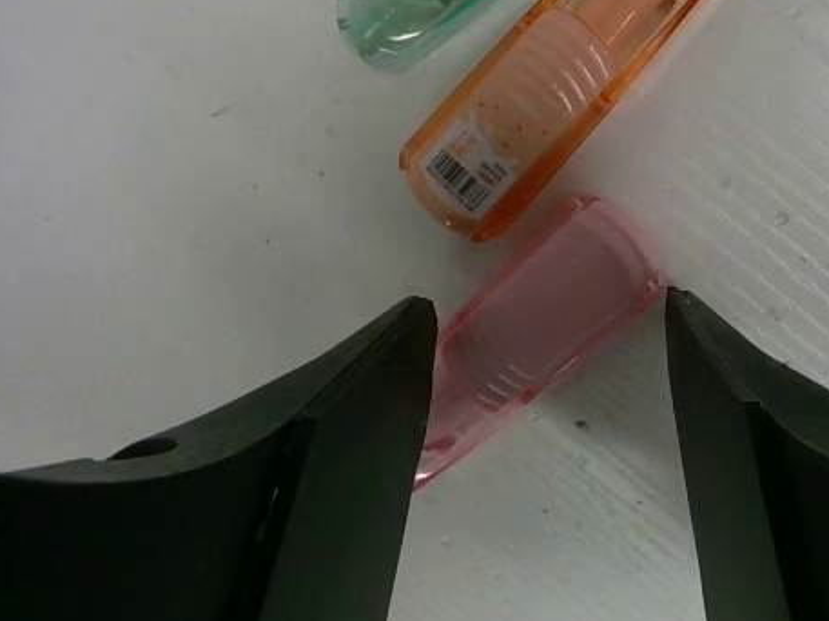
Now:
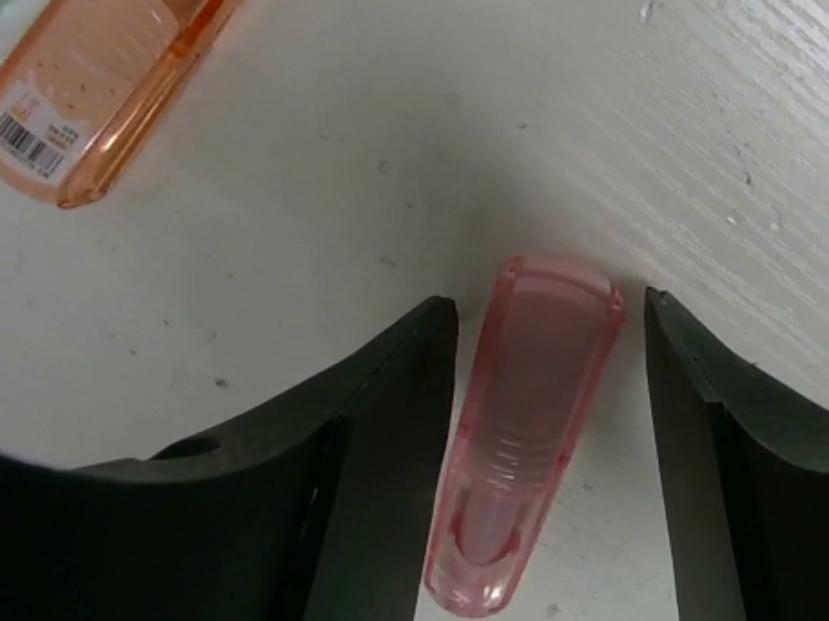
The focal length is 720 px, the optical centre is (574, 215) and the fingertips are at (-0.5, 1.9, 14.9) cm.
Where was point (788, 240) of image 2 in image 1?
out of view
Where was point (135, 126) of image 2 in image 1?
[551, 164]
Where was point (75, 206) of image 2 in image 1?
[484, 239]
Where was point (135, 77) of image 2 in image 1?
[568, 119]
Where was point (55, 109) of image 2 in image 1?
[490, 147]
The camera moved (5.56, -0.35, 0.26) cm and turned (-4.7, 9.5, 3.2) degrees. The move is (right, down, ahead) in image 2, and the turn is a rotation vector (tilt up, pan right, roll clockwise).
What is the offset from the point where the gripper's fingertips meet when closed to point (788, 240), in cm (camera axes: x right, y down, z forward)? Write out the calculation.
In image 1: out of view, so can't triangulate
Depth ≈ 14.6 cm
Right of the camera = (x - centre x) · depth / focal length = (788 - 574) · 14.6 / 720 = 4.3 cm
Down from the camera = (y - centre y) · depth / focal length = (240 - 215) · 14.6 / 720 = 0.5 cm
Offset = (right, down, depth) - fingertips = (4.3, 0.5, 14.6) - (-0.5, 1.9, 14.9) = (4.8, -1.4, -0.3) cm
Between the fingers? maybe
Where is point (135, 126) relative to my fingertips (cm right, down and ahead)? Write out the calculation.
In image 1: (551, 164)
Lens distortion: small
Without the rotation = (551, 164) rotated by (4.7, -9.5, -3.2) degrees = (424, 107)
Disparity in x = 424 - 135 = 289 px
Pixels from centre = 424 - 574 = -150 px
Depth = (focal length · move right - pixels from centre · move ahead) / disparity = (720 · 5.56 - (-150) · 0.26) / 289 = (4003.2 - (-39)) / 289 = 4042.2 / 289 = 14.0 cm
Right of the camera ≈ -8.7 cm
Down from the camera ≈ -1.8 cm
Offset = (right, down, depth) - fingertips = (-8.7, -1.8, 14.0) - (-0.5, 1.9, 14.9) = (-8.2, -3.7, -0.9) cm
Between the fingers? no
